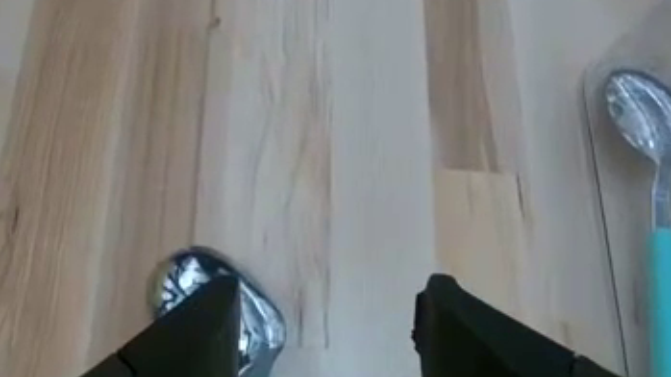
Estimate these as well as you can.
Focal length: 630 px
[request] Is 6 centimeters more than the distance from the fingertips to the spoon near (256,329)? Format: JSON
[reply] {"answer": false}
